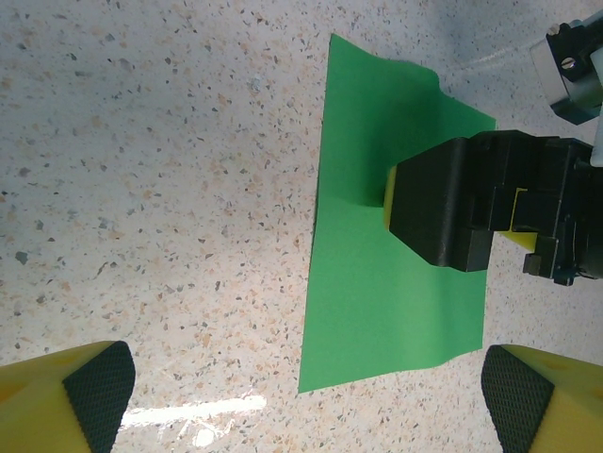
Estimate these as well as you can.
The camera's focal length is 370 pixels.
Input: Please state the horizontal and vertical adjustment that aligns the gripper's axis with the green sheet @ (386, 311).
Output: 51 mm to the right / 84 mm down
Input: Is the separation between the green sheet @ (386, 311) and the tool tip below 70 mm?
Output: no
